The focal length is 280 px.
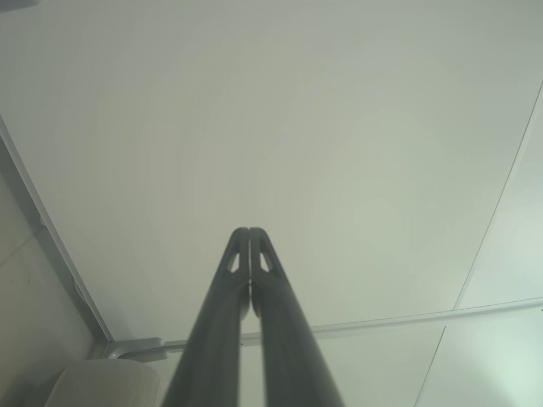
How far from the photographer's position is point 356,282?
837mm

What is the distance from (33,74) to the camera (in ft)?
1.620

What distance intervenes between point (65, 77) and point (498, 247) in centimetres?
116.8

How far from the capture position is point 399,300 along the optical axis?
88.2cm

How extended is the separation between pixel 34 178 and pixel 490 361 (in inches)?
64.98

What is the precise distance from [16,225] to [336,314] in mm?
935

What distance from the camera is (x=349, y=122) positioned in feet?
2.018

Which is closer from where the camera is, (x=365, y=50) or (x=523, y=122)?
(x=365, y=50)

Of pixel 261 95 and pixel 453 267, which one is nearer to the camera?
pixel 261 95

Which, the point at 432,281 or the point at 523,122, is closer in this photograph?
the point at 523,122

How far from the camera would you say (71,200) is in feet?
2.028

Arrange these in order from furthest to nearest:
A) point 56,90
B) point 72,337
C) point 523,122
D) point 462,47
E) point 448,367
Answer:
point 448,367
point 72,337
point 523,122
point 462,47
point 56,90

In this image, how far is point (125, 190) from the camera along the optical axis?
0.625 m

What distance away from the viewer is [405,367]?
105.6 cm

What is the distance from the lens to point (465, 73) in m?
0.589

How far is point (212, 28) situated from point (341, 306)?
82.5 centimetres

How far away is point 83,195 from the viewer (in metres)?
0.617

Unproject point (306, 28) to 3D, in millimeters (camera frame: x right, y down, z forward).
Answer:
(66, -327, 523)

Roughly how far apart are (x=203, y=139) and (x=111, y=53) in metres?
0.229

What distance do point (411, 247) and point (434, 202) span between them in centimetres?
14.5

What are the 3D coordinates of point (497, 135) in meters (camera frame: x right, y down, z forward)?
(0.522, -0.157, 0.653)

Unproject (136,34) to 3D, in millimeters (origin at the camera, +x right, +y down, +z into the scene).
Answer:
(-247, -310, 490)

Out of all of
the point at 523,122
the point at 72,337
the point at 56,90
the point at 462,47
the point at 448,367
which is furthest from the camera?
the point at 448,367
